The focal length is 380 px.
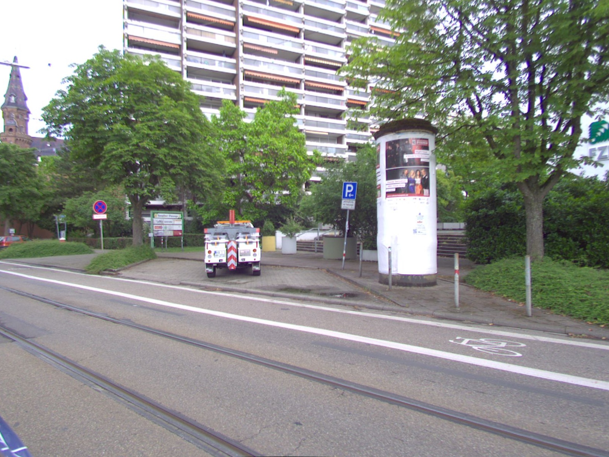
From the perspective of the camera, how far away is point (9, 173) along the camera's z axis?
113 feet

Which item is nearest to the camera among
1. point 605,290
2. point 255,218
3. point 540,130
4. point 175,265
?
point 605,290

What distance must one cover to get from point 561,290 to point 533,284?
2.18ft

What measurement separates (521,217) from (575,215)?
160cm

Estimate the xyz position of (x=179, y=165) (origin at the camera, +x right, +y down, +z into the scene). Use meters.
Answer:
(-6.47, -3.15, 19.27)

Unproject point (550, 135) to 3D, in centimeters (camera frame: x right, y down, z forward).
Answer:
(525, -195, 835)

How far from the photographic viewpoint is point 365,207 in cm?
1533

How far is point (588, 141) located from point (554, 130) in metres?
0.70

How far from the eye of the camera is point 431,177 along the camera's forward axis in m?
9.75

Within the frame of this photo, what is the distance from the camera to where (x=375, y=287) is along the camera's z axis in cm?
973

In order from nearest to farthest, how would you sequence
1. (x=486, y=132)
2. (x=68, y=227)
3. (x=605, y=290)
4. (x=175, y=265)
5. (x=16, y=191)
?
(x=605, y=290)
(x=486, y=132)
(x=175, y=265)
(x=16, y=191)
(x=68, y=227)

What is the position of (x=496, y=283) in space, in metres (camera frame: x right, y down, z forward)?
(4.46, 1.24, 9.04)

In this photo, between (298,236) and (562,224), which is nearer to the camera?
(562,224)

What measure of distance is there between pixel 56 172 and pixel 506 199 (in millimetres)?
45223

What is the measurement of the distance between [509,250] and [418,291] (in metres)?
5.53

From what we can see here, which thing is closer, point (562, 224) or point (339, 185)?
point (562, 224)

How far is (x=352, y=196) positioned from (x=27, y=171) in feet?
132

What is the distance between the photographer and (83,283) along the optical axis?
11874mm

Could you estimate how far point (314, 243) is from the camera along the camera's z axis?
25824 mm

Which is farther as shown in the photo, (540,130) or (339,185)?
(339,185)

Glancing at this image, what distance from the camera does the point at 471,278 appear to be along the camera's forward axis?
10171 millimetres

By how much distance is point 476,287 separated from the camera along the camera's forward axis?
9.40 meters

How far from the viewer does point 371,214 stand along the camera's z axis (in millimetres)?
15696
